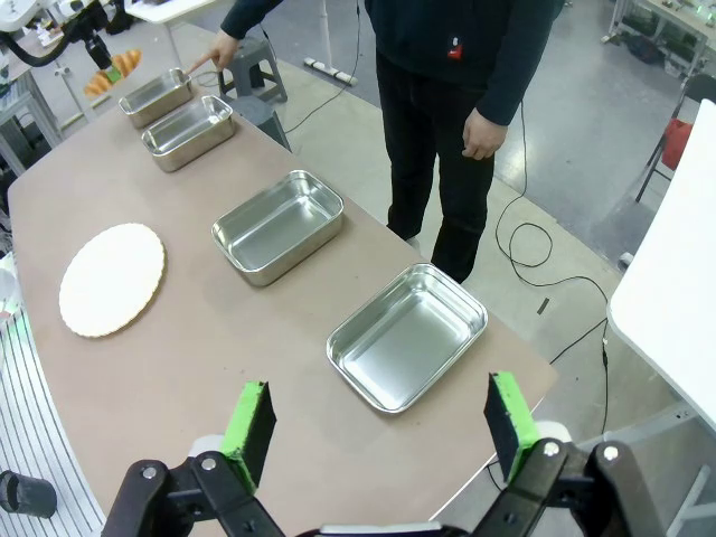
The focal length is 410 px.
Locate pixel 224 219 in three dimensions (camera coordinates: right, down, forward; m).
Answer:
(-0.206, -0.087, 0.594)

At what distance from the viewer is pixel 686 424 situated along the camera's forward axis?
1158mm

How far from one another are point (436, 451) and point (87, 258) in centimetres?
66.1

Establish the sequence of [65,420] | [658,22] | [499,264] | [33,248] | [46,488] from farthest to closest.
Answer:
[658,22] > [499,264] > [33,248] > [46,488] > [65,420]

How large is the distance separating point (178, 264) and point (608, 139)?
2455 mm

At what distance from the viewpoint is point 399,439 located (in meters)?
0.46

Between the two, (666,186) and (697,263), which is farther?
(666,186)

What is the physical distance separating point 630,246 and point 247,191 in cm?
176.0

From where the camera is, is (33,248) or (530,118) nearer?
(33,248)

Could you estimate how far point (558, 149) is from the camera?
199.5 cm

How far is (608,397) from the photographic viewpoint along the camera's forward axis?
1.26m

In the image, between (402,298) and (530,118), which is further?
(530,118)

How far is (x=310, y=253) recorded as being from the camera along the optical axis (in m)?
0.60

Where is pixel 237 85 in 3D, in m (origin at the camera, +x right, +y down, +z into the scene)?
(-0.706, -1.113, 2.111)

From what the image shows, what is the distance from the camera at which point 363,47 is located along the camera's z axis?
2724 millimetres

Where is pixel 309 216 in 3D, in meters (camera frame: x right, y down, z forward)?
(-0.080, -0.097, 0.650)

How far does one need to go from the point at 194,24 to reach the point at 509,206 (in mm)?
3647

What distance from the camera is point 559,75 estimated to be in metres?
2.43

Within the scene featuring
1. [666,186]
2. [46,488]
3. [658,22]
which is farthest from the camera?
[658,22]

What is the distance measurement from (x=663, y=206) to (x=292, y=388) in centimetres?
78.3

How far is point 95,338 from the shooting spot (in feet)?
1.81

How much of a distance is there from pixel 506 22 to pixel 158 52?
11.424 feet

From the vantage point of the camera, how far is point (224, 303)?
0.57 meters
